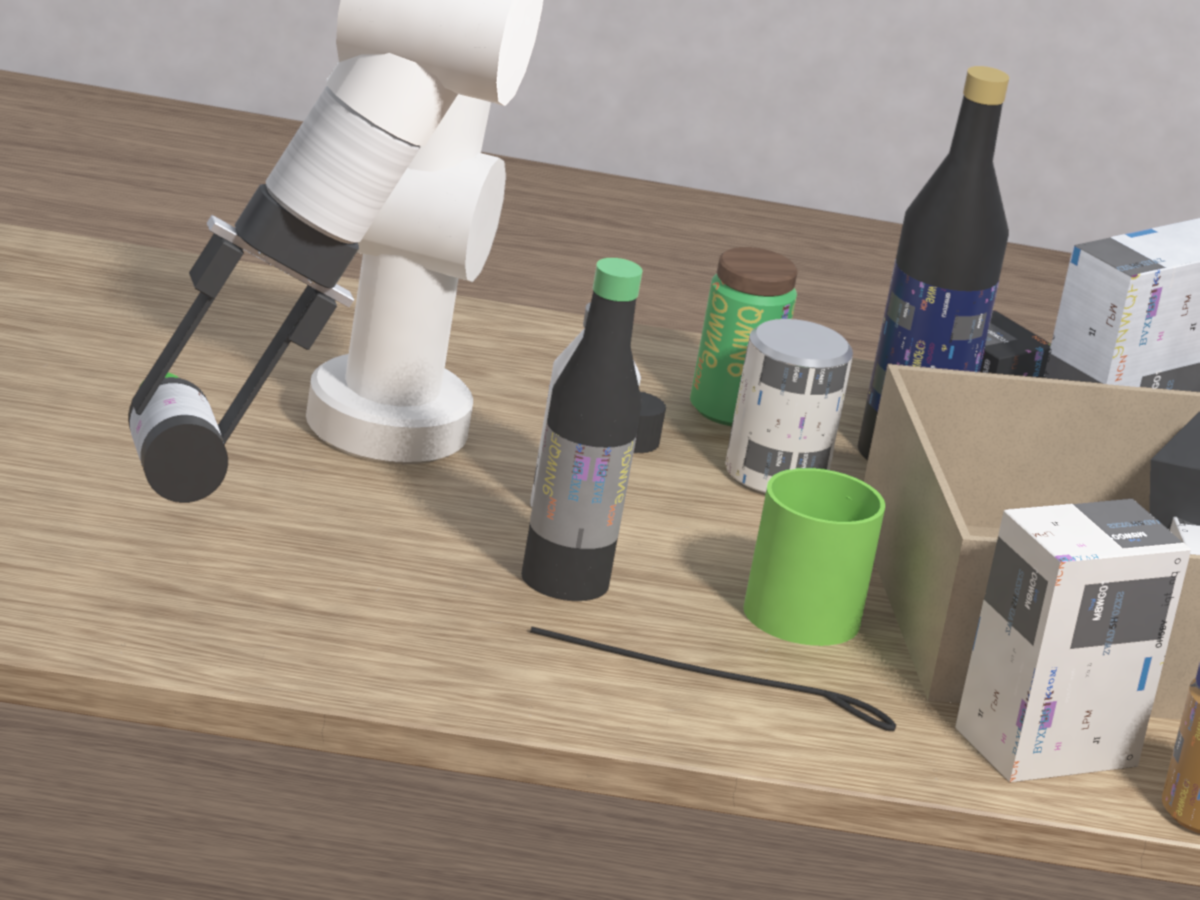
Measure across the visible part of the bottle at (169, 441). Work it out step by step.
Physical span ≈ 4.7 cm
Edges: (138, 453), (216, 424)
Span in pixels = √((216 - 138)² + (453 - 424)²) = 83 px
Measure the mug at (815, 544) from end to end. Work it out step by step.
Physical span ≈ 12.1 cm
Edges: (796, 642), (831, 471)
Span in pixels = √((831 - 796)² + (642 - 471)²) = 175 px
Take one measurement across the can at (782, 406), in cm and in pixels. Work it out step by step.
Physical span ≈ 7.3 cm
Edges: (738, 398), (839, 418)
Span in pixels = √((839 - 738)² + (418 - 398)²) = 103 px
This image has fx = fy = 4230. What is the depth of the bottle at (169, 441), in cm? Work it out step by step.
Depth = focal length · physical span / span in pixels = 4230 · 4.7 / 83 = 239.5 cm
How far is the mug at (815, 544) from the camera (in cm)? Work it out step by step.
Depth = focal length · physical span / span in pixels = 4230 · 12.1 / 175 = 292.5 cm
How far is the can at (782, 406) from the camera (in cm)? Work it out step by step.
Depth = focal length · physical span / span in pixels = 4230 · 7.3 / 103 = 299.8 cm
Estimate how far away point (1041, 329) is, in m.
4.91
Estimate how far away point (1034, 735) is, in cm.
268.1
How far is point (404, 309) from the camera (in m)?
2.93
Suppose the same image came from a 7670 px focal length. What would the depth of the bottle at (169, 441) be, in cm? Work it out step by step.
Depth = focal length · physical span / span in pixels = 7670 · 4.7 / 83 = 434.3 cm
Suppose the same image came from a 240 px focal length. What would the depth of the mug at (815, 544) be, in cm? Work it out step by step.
Depth = focal length · physical span / span in pixels = 240 · 12.1 / 175 = 16.6 cm
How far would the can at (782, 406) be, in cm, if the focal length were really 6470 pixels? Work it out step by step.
Depth = focal length · physical span / span in pixels = 6470 · 7.3 / 103 = 458.6 cm
